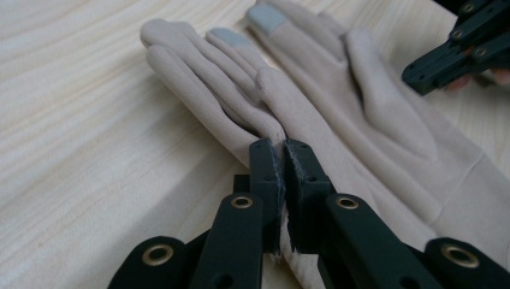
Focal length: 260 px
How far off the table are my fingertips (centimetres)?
Approximately 3.2 cm.
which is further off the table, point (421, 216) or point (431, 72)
Point (431, 72).
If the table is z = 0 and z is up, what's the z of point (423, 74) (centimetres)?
Approximately 2.6 cm.
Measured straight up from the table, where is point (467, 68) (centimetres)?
Approximately 4.1 cm.
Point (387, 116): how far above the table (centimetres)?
Approximately 1.6 cm.
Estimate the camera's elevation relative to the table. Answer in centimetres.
Approximately 12.8 cm.
